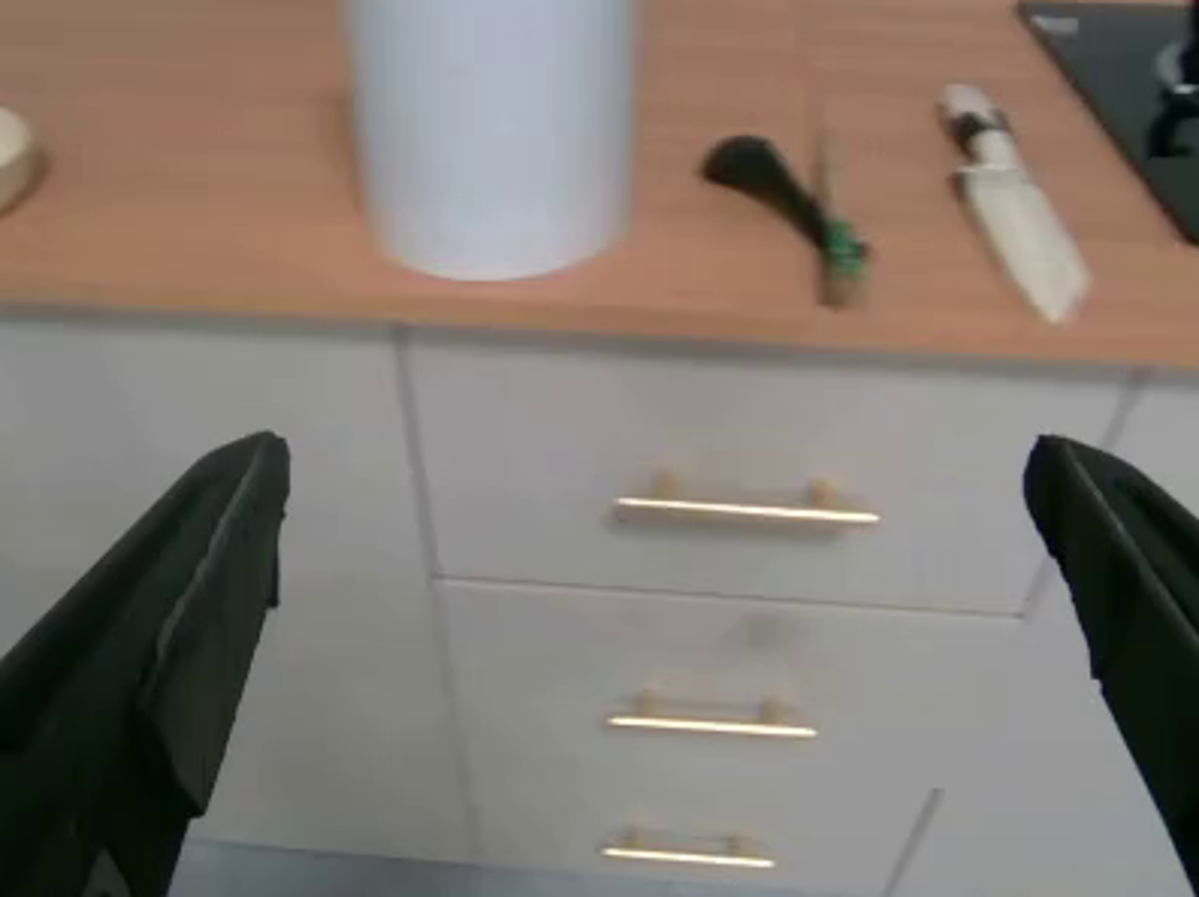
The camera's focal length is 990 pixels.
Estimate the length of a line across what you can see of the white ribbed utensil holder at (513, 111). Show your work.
Real span ≈ 13.0 cm
Endpoints: (354, 111), (632, 111)
Span in the image = 632 - 354 = 278 px
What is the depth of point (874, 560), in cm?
60.1
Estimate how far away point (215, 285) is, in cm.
47.5
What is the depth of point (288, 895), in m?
1.004
